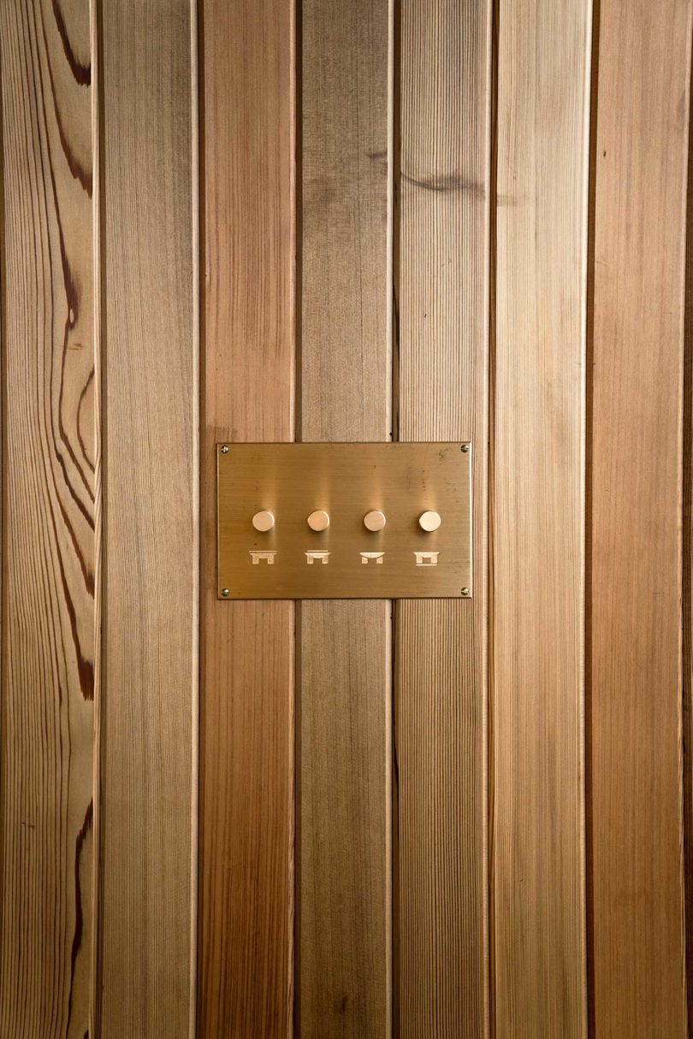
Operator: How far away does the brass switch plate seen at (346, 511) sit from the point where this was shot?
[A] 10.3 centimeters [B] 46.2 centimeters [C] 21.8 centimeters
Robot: B
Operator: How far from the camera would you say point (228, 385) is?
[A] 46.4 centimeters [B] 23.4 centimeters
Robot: A
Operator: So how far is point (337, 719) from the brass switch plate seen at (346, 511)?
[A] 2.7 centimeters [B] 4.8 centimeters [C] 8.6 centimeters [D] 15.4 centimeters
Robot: D
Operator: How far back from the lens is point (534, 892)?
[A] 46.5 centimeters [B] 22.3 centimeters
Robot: A
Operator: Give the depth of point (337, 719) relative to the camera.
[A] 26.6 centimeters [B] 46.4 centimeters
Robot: B
